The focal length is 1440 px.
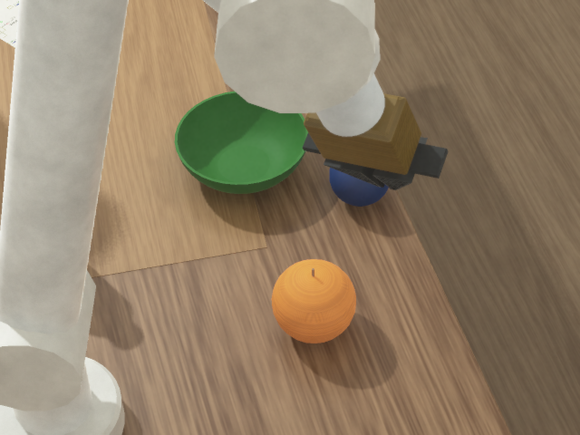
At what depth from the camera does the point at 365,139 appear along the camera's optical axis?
1.008 m

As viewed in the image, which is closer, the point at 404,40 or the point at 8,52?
the point at 8,52

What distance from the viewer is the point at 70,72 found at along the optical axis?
0.992 m

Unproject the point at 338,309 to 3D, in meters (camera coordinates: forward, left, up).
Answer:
(1.386, -0.047, -0.089)

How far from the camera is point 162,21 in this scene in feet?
5.825

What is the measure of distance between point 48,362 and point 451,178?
65.90 inches

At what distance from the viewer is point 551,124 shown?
2885mm

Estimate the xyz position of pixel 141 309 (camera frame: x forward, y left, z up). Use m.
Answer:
(1.468, 0.151, -0.094)

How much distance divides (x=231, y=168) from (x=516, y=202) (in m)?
1.252

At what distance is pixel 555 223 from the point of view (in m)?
2.705

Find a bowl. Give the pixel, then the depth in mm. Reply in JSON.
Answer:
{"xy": [239, 144], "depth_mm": 1619}

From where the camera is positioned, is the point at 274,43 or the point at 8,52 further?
the point at 8,52

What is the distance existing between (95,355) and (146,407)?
0.275ft

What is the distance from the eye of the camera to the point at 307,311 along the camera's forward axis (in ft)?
4.525

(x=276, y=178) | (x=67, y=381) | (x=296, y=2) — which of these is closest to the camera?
(x=296, y=2)

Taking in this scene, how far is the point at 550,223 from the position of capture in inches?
106.51

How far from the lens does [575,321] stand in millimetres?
2547

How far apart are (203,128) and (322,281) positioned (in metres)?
0.305
